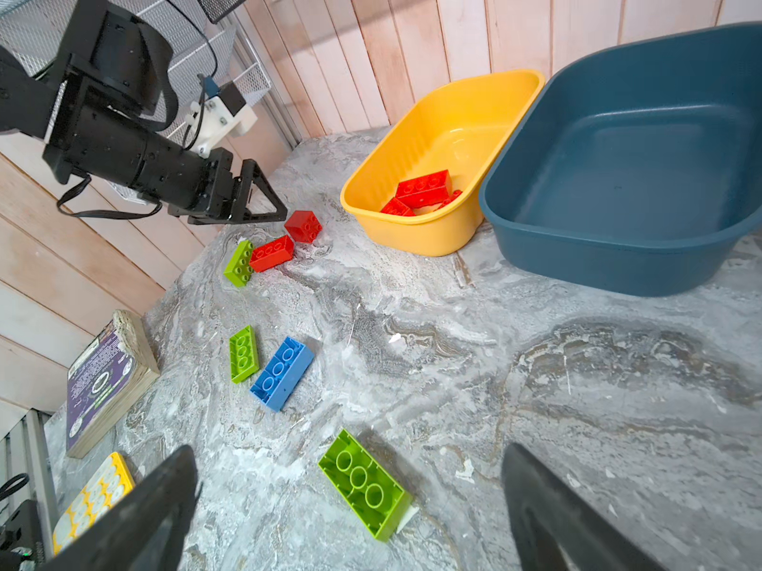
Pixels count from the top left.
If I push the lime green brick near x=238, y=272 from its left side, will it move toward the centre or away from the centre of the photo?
Toward the centre
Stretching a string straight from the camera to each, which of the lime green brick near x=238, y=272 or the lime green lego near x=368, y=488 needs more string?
The lime green brick
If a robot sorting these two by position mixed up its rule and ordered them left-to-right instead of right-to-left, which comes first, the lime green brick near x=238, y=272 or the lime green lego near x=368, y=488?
The lime green brick
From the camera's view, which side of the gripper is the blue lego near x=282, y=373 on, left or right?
Left
